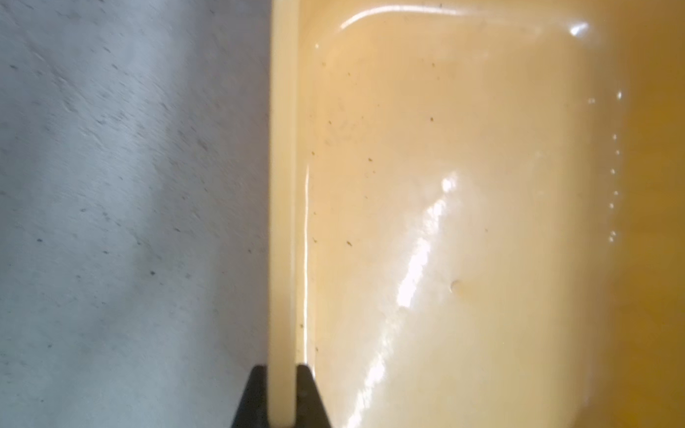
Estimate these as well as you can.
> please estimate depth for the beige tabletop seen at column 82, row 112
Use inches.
Roughly 4.2 inches
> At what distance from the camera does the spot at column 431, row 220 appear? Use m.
Roughly 0.147 meters
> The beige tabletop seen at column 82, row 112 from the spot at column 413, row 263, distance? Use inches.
Roughly 5.6 inches
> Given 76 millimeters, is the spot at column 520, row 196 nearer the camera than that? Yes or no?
No
